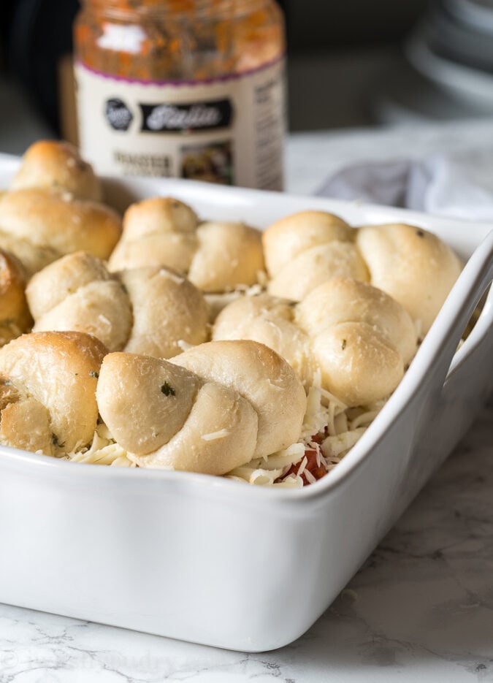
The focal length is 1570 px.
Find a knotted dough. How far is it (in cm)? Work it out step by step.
Location: (201, 406)
Edges: (100, 407), (304, 403)
Span in pixels = sqrt((304 - 100)**2 + (407 - 403)**2) = 204 px
True span ~ 6.4 cm
Depth = focal length * true span / span in pixels = 1570 * 6.4 / 204 = 49.3 cm
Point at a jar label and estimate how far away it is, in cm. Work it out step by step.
Location: (186, 127)
Edges: (79, 121), (284, 131)
Span in pixels = sqrt((284 - 79)**2 + (131 - 121)**2) = 205 px
True span ~ 9.3 cm
Depth = focal length * true span / span in pixels = 1570 * 9.3 / 205 = 71.2 cm
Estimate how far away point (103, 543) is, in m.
0.478
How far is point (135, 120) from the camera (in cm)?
70.8
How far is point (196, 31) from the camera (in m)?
0.713
